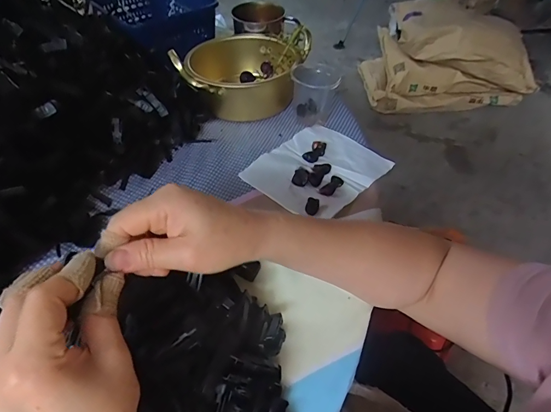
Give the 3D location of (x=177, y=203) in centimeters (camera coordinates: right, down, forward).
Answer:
(-6.3, -0.2, 24.5)

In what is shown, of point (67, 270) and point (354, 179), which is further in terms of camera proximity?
point (354, 179)

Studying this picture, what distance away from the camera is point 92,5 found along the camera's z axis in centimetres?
68.7

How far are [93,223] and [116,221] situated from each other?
225 millimetres

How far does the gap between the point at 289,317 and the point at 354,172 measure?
21.9cm

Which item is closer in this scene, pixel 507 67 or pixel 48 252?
pixel 48 252

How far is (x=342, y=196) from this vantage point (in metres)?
0.471

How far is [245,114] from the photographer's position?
59.4 centimetres

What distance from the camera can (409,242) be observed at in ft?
1.149

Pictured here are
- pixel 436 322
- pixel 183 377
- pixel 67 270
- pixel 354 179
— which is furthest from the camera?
pixel 354 179

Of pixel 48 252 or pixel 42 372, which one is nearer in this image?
pixel 42 372

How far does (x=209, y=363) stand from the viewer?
277 millimetres

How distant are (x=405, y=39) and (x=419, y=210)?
0.931 meters

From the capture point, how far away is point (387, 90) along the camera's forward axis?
209.9 centimetres

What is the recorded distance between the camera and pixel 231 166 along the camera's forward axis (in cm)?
52.4

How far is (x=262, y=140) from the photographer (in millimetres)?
562

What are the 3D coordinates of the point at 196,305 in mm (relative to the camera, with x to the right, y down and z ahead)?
(-59, 74, 286)

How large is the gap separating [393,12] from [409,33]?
1.300ft

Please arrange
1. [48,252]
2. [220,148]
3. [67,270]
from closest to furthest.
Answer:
[67,270], [48,252], [220,148]

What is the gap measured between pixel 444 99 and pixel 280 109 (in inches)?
70.66

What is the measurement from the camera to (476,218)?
4.590 ft

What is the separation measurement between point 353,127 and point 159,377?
438 millimetres

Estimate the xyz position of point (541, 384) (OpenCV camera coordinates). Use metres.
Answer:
(0.175, 0.117, 0.252)
